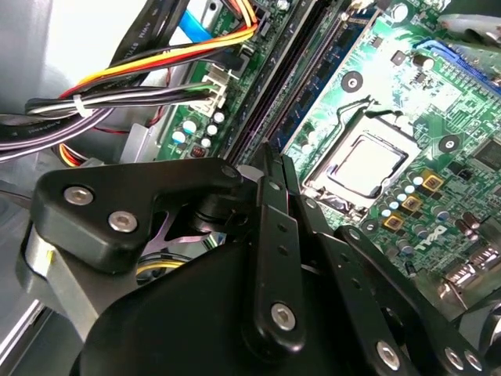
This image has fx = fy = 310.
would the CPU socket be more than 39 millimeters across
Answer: yep
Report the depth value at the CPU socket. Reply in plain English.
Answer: Around 189 millimeters.
